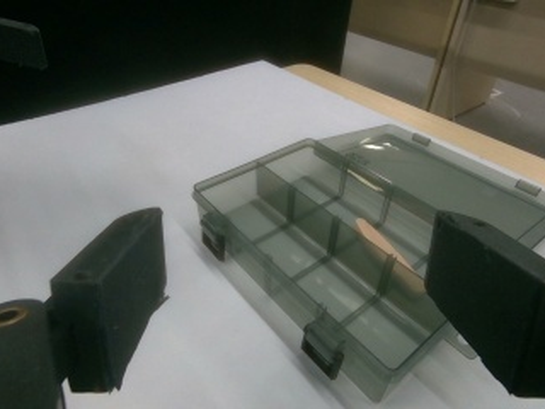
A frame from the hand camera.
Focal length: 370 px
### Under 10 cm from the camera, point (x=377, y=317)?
No.

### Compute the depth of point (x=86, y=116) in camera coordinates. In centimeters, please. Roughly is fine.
It's roughly 47 cm from the lens.

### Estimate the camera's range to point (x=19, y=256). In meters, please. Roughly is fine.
Somewhere near 0.28 m.

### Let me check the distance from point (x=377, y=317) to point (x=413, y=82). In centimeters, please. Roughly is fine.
Best guess: 236 cm.

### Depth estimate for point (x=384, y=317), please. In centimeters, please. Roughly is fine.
Roughly 25 cm.

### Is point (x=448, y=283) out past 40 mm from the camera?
Yes.

